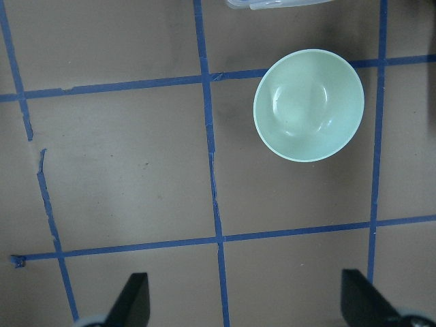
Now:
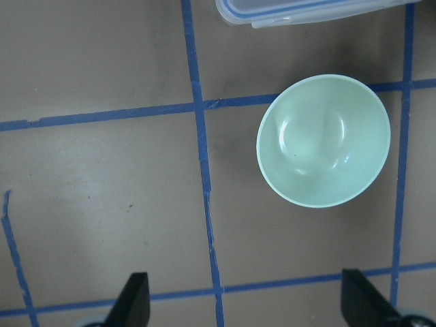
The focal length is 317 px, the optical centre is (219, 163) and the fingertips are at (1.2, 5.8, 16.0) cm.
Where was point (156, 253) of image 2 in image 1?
[167, 205]
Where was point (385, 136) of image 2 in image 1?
[359, 103]
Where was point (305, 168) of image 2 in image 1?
[295, 131]
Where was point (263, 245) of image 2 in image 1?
[259, 200]
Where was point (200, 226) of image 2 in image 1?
[206, 182]
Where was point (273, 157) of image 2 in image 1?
[268, 122]
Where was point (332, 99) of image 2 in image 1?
[316, 71]
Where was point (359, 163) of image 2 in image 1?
[339, 125]
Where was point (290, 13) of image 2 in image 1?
out of view
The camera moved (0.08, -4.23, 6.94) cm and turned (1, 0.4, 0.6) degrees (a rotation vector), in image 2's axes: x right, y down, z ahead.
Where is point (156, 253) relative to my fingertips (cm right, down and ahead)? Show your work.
Same point in image 1: (167, 205)
Lens distortion: small
With the camera's turn undone = (167, 205) rotated by (-1, -0.4, -0.6) degrees = (165, 211)
Shift in y = 211 - 253 = -42 px
Pixels from centre = 211 - 163 = 48 px
Depth = (focal length × move down - pixels from centre × move ahead) / shift = (317 × (-4.23) - 48 × 6.94) / (-42) = (-1340.91 - 333.12) / (-42) = -1674.03 / (-42) = 39.9 cm
Right of the camera = (x - centre x) × depth / focal length = (156 - 219) × 39.9 / 317 = -7.9 cm
Down from the camera = (y - centre y) × depth / focal length = (253 - 163) × 39.9 / 317 = 11.3 cm
Offset = (right, down, depth) - fingertips = (-7.9, 11.3, 39.9) - (1.2, 5.8, 16.0) = (-9.1, 5.5, 23.9) cm
Between the fingers? no
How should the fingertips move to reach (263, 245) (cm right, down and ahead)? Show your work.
Same point in image 1: (259, 200)
Lens distortion: small
With the camera's turn undone = (259, 200) rotated by (-1, -0.4, -0.6) degrees = (257, 205)
Shift in y = 205 - 245 = -40 px
Pixels from centre = 205 - 163 = 42 px
Depth = (focal length × move down - pixels from centre × move ahead) / shift = (317 × (-4.23) - 42 × 6.94) / (-40) = (-1340.91 - 291.48) / (-40) = -1632.39 / (-40) = 40.8 cm
Right of the camera = (x - centre x) × depth / focal length = (263 - 219) × 40.8 / 317 = 5.7 cm
Down from the camera = (y - centre y) × depth / focal length = (245 - 163) × 40.8 / 317 = 10.6 cm
Offset = (right, down, depth) - fingertips = (5.7, 10.6, 40.8) - (1.2, 5.8, 16.0) = (4.5, 4.8, 24.8) cm
Between the fingers? no
